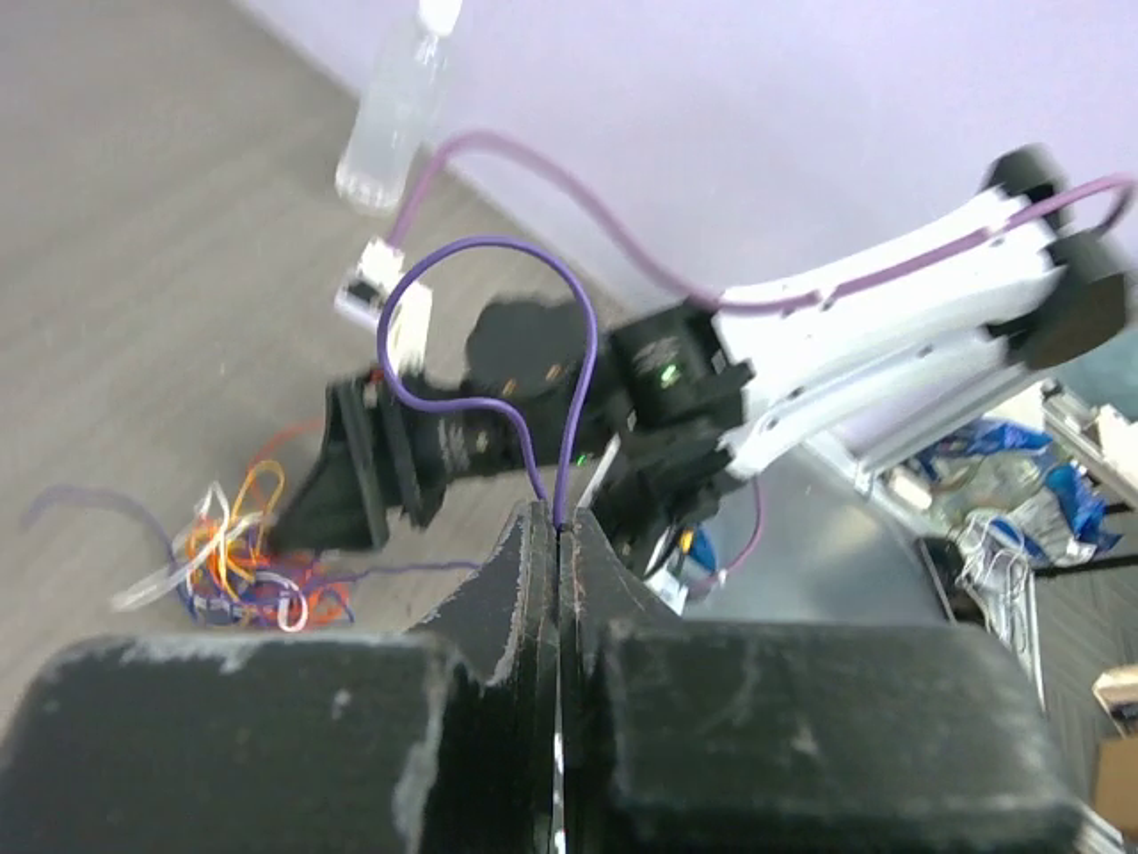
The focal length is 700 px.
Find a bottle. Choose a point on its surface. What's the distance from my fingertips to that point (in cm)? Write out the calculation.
Where the fingertips would meet: pixel (554, 516), depth ≈ 14.9 cm
Bottle: pixel (400, 102), depth ≈ 59.1 cm
Ahead = object depth - fingertip depth = 59.1 - 14.9 = 44.2 cm
Right of the fingertips ≈ -14.1 cm
Down from the fingertips ≈ -29.8 cm
Straight-line distance = √(ahead² + right² + down²) = √(44.2² + (-14.1)² + (-29.8)²) = 55.1 cm
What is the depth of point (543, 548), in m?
0.112
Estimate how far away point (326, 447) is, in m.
0.393
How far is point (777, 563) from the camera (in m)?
0.704
